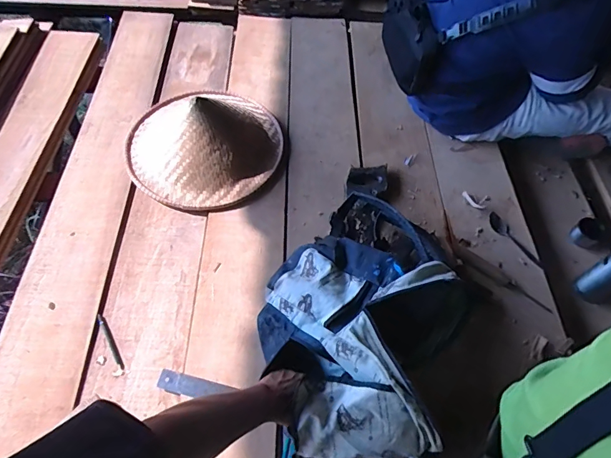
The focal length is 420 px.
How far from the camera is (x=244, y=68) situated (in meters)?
1.296

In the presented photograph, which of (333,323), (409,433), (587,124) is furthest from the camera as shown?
(587,124)

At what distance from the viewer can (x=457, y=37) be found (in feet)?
3.147

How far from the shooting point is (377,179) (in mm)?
1076

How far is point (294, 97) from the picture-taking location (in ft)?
4.081

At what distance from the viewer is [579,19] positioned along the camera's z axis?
89.3 centimetres

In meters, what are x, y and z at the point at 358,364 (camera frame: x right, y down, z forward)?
(0.080, 0.208, 0.655)

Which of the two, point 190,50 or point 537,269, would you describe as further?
point 190,50

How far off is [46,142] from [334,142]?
0.821 m

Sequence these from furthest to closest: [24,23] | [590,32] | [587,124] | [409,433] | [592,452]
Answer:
[24,23], [587,124], [590,32], [409,433], [592,452]

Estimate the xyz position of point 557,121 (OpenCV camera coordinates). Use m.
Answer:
(0.617, -0.263, 1.087)

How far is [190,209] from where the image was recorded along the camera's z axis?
3.321 feet

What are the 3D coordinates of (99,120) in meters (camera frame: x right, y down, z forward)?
(-0.563, -0.295, 1.106)

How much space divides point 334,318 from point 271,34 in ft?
3.383

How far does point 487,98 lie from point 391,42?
27.8cm

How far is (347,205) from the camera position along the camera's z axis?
3.289 feet

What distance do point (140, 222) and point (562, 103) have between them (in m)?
1.051

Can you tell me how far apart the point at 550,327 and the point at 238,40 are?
118.1cm

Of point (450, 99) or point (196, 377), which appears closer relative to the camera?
point (196, 377)

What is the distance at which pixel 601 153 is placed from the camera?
124.4cm

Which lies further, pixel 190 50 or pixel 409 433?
pixel 190 50

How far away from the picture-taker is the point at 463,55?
988 millimetres

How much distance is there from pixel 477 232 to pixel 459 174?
0.570 ft
